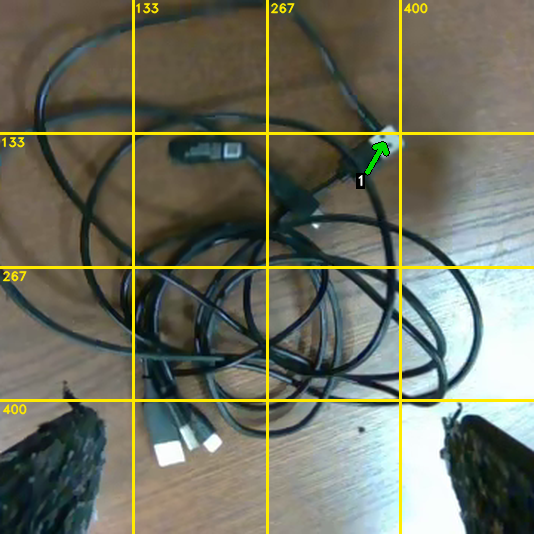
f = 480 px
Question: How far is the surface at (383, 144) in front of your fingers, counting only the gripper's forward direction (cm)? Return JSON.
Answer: {"answer_cm": 18.0}

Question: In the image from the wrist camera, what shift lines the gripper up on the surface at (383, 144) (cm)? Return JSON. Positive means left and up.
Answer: {"left_cm": -4.9, "up_cm": 2.0}

